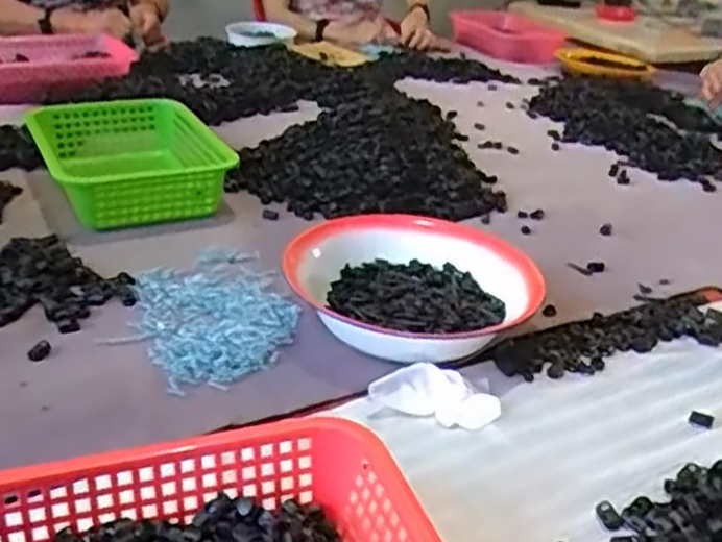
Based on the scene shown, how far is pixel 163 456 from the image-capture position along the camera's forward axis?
49.4 cm

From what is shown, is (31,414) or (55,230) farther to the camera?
(55,230)

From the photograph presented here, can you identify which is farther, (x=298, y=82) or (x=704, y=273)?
(x=298, y=82)

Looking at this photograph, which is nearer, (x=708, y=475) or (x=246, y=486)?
(x=246, y=486)

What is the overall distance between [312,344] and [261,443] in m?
0.221

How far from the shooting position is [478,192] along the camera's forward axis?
105.9 cm

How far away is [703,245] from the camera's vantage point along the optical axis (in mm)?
1023

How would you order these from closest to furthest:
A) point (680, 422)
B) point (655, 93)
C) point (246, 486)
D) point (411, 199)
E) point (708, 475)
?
point (246, 486) < point (708, 475) < point (680, 422) < point (411, 199) < point (655, 93)

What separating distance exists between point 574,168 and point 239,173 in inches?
21.45

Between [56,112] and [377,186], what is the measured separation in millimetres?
433

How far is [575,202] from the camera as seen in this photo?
111.0 cm

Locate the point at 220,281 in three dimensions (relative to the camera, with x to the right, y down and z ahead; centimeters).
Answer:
(-14.7, 1.2, 80.9)

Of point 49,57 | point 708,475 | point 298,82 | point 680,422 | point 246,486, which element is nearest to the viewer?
point 246,486

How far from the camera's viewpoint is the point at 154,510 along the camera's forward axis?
1.616 feet

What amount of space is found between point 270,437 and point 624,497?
10.98 inches

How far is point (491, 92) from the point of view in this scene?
161.8 centimetres

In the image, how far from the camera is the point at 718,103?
1505 mm

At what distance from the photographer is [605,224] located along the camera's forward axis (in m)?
1.029

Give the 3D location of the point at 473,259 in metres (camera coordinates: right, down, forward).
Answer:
(0.122, -0.013, 0.841)

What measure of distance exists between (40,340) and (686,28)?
249.5cm

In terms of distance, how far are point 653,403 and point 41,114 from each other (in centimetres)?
82.0

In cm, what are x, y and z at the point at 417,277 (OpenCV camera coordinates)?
(6.1, 0.7, 83.1)

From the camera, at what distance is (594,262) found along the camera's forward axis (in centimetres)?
93.7
